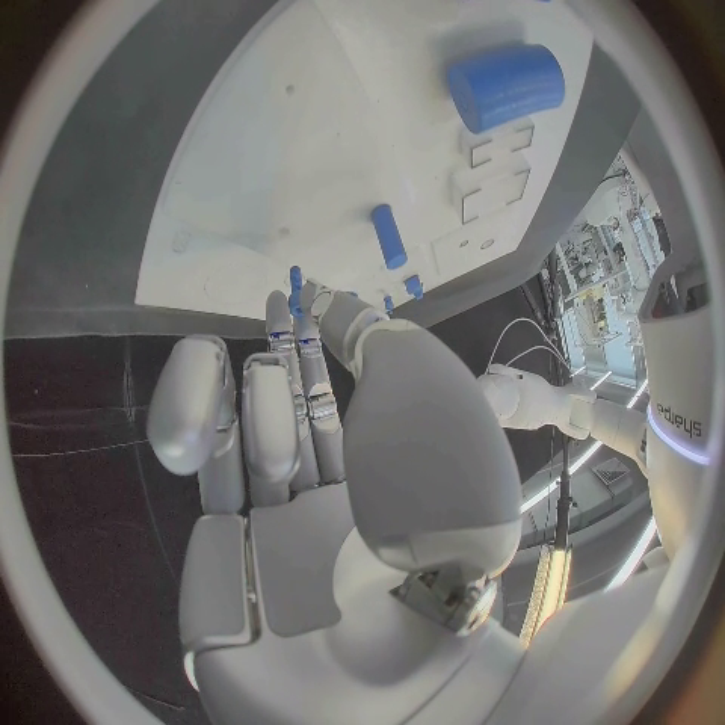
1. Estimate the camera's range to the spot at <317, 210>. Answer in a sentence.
The scene depth at the spot at <317, 210> is 13.7 cm.
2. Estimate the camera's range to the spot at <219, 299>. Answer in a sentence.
The scene depth at the spot at <219, 299> is 18.7 cm.
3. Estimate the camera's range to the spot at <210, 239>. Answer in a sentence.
The scene depth at the spot at <210, 239> is 11.7 cm.
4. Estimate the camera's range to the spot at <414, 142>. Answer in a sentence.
The scene depth at the spot at <414, 142> is 10.1 cm.
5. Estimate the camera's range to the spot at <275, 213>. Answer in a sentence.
The scene depth at the spot at <275, 213> is 12.5 cm.
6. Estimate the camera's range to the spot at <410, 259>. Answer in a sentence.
The scene depth at the spot at <410, 259> is 23.8 cm.
